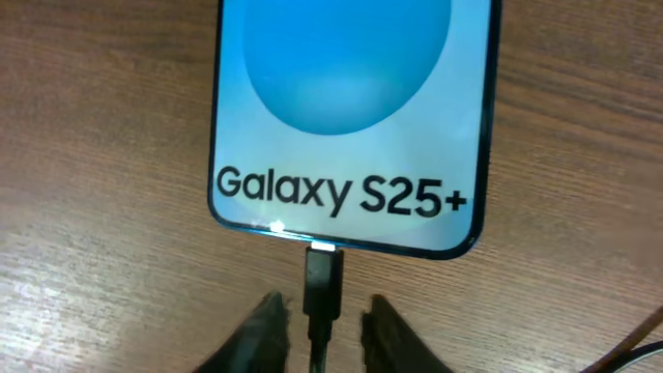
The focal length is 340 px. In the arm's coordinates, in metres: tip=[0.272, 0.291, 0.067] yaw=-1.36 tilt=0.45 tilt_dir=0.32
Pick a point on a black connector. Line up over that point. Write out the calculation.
Black connector: at (323, 285)
Going straight down, the gripper lands at: (327, 309)
Gap right in the picture ≈ 0.000 m
Gap up in the picture ≈ 0.009 m
Picture right, in the arm's axes = (cos(yaw), sin(yaw)) = (cos(-1.36), sin(-1.36)) = (0.209, -0.978)
Picture up, in the arm's axes = (-sin(yaw), cos(yaw)) = (0.978, 0.209)
Move = gap right × picture right + gap up × picture up = 0.000 × (0.209, -0.978) + 0.009 × (0.978, 0.209) = (0.009, 0.002) m
New position = tip + move = (0.272, 0.291) + (0.009, 0.002) = (0.281, 0.293) m
Distance to move = √(0.009² + 0.002²) = 0.009 m
Lined up already (within 0.02 m)? 0.009 < 0.02, so yes
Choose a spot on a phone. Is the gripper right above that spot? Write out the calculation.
Phone: at (355, 78)
Going straight down, the gripper lands at: (327, 309)
Gap right in the picture ≈ 0.008 m
Gap up in the picture ≈ 0.061 m
Picture right, in the arm's axes = (cos(yaw), sin(yaw)) = (cos(-1.36), sin(-1.36)) = (0.209, -0.978)
Picture up, in the arm's axes = (-sin(yaw), cos(yaw)) = (0.978, 0.209)
Move = gap right × picture right + gap up × picture up = 0.008 × (0.209, -0.978) + 0.061 × (0.978, 0.209) = (0.061, 0.005) m
New position = tip + move = (0.272, 0.291) + (0.061, 0.005) = (0.333, 0.296) m
Distance to move = √(0.061² + 0.005²) = 0.061 m
Lined up (within 0.02 m)? 0.061 ≥ 0.02, so no
